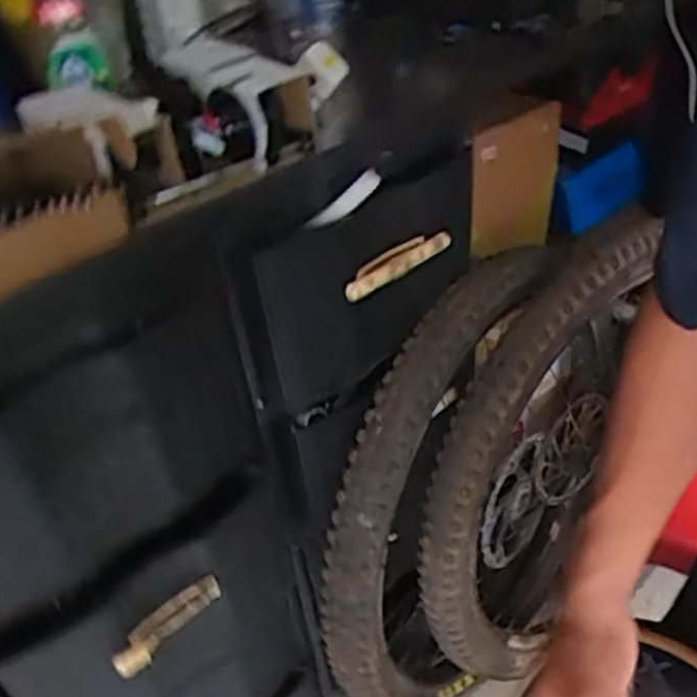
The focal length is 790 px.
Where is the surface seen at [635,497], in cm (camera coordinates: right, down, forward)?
(17.9, 9.3, 47.1)

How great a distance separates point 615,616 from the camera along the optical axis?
0.47 meters

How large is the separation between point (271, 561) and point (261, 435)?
0.505ft

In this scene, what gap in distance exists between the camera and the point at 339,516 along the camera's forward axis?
0.82m

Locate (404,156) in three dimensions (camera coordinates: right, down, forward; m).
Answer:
(0.060, -0.190, 0.837)

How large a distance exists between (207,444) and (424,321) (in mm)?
273

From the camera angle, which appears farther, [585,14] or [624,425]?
[585,14]

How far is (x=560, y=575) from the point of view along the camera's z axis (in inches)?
50.22

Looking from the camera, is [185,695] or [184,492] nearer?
[184,492]

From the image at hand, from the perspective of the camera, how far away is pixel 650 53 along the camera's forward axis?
3.657 feet

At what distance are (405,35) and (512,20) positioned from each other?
143 mm

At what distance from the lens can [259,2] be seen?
1036mm

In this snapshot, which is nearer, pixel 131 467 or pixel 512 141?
pixel 131 467

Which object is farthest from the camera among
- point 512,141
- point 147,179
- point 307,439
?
point 512,141

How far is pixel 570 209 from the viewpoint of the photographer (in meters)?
1.27

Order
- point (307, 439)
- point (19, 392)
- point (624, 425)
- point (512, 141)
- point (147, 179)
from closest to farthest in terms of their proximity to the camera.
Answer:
point (624, 425), point (19, 392), point (147, 179), point (307, 439), point (512, 141)

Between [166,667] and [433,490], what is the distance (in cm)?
33.2

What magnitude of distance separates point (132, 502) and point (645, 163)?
3.412ft

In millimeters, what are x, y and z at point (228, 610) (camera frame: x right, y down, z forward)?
(-126, 279, 826)

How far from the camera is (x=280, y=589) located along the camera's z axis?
2.910 ft

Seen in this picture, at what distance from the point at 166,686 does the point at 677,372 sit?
61.8 centimetres

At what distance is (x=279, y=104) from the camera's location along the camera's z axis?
2.385 ft

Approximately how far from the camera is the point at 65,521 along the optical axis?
691 millimetres
